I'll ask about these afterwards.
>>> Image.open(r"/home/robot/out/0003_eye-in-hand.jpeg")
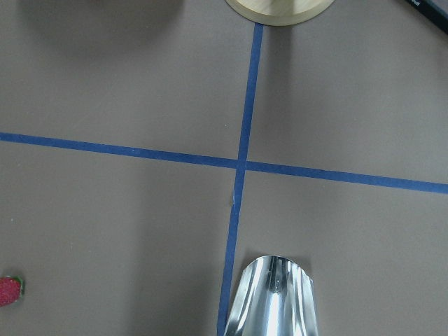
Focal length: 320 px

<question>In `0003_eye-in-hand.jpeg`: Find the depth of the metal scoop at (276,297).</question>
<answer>332 mm</answer>
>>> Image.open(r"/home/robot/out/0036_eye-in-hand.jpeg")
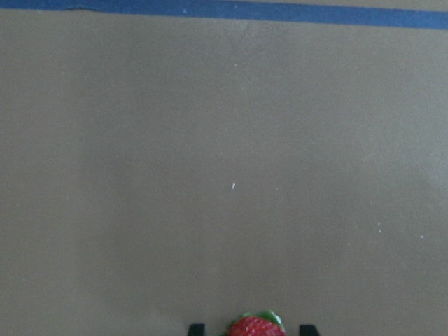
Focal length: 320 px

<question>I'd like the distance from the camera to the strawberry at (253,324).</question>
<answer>148 mm</answer>
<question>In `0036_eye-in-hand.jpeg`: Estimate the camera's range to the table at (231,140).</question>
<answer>171 mm</answer>
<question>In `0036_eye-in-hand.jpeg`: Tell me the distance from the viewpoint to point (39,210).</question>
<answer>168 mm</answer>
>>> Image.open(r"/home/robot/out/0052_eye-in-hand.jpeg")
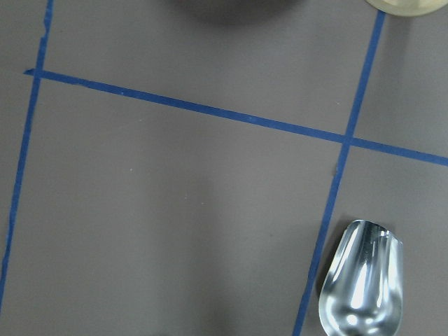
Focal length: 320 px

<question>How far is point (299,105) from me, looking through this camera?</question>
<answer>395 mm</answer>
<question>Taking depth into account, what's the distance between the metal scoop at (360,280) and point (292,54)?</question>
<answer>284 mm</answer>
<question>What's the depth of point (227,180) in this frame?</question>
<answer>408 mm</answer>
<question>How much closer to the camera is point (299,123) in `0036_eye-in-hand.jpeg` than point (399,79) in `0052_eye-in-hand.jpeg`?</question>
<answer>213 mm</answer>
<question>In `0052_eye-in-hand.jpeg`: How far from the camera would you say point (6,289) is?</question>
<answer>439 mm</answer>
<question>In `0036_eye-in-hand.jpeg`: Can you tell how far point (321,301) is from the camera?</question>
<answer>166 mm</answer>
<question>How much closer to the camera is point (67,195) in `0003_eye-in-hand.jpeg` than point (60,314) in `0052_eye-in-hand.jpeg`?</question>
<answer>66 mm</answer>
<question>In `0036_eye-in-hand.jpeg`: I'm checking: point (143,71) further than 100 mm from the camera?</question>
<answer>Yes</answer>
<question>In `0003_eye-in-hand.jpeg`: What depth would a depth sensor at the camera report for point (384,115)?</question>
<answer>344 mm</answer>
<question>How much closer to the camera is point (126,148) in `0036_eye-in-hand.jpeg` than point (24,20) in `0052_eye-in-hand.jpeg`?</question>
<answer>238 mm</answer>
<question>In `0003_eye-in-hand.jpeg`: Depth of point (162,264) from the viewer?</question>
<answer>358 mm</answer>
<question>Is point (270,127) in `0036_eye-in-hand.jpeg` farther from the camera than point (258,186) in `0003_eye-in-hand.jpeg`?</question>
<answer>No</answer>
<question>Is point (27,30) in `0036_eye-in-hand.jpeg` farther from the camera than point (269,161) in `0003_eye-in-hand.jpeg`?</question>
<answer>No</answer>
